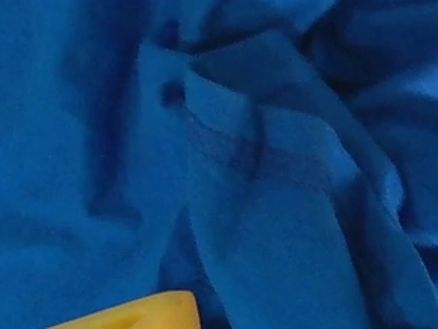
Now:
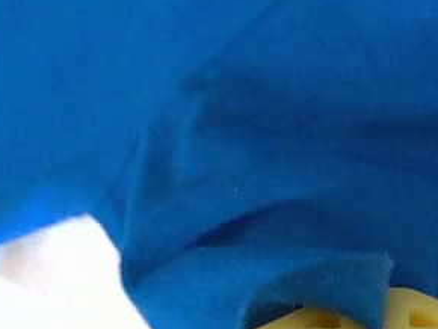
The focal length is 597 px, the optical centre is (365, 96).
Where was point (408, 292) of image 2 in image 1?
on the gripper
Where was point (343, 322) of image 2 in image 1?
on the gripper
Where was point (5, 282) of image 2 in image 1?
out of view
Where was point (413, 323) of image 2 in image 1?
on the gripper
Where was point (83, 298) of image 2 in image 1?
out of view
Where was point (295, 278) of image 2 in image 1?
on the gripper
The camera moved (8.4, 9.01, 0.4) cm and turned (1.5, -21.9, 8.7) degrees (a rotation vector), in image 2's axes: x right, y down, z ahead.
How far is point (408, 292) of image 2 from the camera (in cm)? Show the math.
Same point in image 1: it moves with the camera, so can't triangulate
Estimated depth: about 8.8 cm
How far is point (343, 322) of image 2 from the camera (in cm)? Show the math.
Same point in image 1: it moves with the camera, so can't triangulate
Estimated depth: about 7.9 cm
